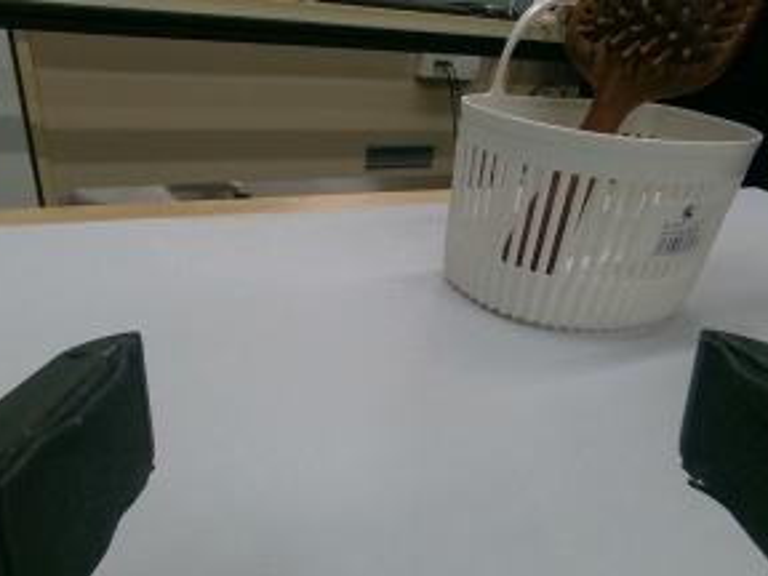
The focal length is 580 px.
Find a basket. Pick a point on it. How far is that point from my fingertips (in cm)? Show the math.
Where the fingertips would meet: pixel (402, 358), depth ≈ 11.4 cm
Basket: pixel (590, 209), depth ≈ 26.6 cm
Forward = object depth − fingertip depth = 26.6 − 11.4 = 15.2 cm
Right of the fingertips ≈ 10.0 cm
Down from the fingertips ≈ -5.9 cm
Distance = √(forward² + right² + down²) = √(15.2² + 10.0² + (-5.9)²) = 19.1 cm
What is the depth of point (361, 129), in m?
1.531
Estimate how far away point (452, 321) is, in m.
0.302
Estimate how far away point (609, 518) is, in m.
0.192
